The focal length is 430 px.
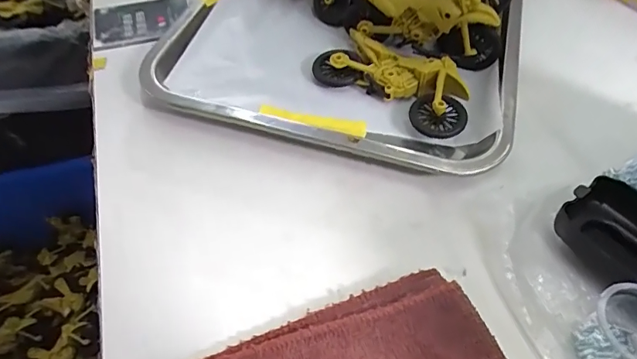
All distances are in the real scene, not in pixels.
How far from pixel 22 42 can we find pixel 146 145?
0.304 m

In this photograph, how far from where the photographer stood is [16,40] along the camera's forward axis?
0.518 meters

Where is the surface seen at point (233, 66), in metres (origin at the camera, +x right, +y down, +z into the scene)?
(-0.066, -0.087, 0.338)

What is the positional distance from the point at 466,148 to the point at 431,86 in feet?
0.170

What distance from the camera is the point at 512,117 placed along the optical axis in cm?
29.0

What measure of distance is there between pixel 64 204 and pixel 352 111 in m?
0.581

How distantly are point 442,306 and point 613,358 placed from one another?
0.083 m

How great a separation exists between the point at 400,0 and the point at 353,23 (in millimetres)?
40

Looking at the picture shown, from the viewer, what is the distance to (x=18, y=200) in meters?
0.684

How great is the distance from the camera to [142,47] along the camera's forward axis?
358 mm

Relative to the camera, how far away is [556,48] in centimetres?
35.0

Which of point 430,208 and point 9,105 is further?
point 9,105

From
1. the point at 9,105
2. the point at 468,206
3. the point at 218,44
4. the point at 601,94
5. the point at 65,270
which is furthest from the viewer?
the point at 65,270

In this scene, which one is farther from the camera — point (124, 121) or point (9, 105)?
point (9, 105)

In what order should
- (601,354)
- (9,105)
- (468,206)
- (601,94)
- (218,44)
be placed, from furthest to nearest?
(9,105) → (218,44) → (601,94) → (468,206) → (601,354)

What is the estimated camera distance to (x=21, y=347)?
0.634m

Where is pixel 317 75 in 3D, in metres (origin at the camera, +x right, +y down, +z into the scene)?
(-0.001, -0.080, 0.336)

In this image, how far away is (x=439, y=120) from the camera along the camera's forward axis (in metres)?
0.297

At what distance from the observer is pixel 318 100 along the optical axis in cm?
32.7

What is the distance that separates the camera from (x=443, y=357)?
20.8cm

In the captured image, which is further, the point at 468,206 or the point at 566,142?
the point at 566,142

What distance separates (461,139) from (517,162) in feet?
0.135

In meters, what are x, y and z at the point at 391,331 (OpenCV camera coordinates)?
(0.036, 0.075, 0.215)
